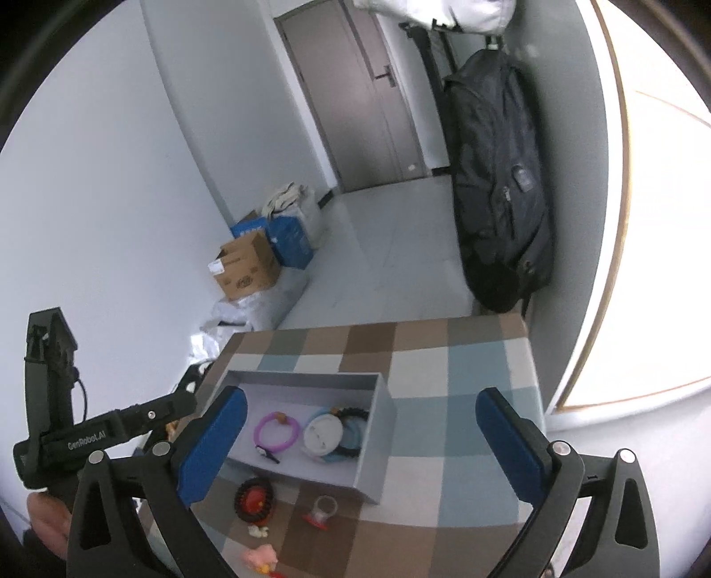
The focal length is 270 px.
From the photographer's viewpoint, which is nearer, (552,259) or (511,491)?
(511,491)

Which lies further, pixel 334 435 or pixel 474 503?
pixel 334 435

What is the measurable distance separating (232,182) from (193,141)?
358mm

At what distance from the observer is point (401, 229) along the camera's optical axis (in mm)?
1525

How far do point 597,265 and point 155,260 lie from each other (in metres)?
1.303

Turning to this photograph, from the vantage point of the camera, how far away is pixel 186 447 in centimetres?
6.2

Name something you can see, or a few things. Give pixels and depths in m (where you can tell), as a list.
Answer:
- pink ring bracelet (276, 430)
- cardboard box (245, 267): 1.101 m
- red disc (254, 494): 0.208 m
- grey open box (378, 445): 0.194 m
- white disc (323, 434): 0.229 m
- checked table (467, 378): 0.251 m

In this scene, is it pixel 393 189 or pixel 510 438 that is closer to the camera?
pixel 510 438

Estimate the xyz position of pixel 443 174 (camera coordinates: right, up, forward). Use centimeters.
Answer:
(70.6, 118.8, 214.2)

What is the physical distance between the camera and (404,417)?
0.243 metres

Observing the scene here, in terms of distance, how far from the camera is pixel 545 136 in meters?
0.270

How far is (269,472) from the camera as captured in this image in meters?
0.178

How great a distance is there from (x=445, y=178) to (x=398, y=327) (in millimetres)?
2158

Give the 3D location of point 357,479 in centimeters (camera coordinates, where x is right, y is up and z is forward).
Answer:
(-0.3, -11.0, 15.2)

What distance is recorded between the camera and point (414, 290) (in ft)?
3.541

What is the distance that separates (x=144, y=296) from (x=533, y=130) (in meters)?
1.250

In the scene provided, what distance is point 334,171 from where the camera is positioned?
2.340m

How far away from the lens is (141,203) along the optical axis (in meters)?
0.780
